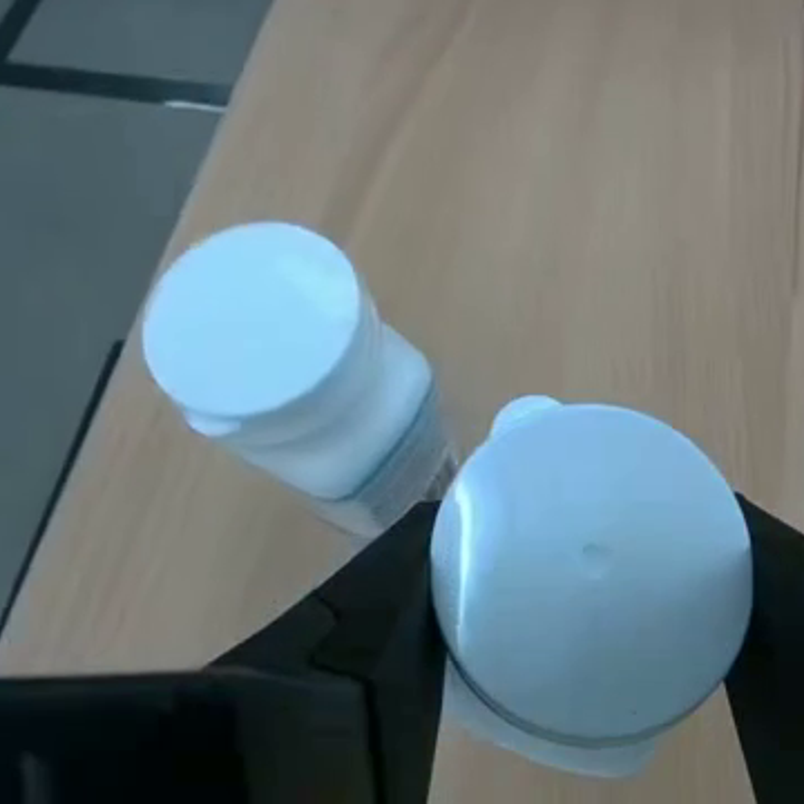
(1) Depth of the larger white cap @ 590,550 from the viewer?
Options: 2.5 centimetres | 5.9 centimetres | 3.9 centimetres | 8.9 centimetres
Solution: 8.9 centimetres
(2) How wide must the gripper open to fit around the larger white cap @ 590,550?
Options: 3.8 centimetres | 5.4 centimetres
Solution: 3.8 centimetres
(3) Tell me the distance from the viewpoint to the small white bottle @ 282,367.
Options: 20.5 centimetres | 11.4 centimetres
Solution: 11.4 centimetres
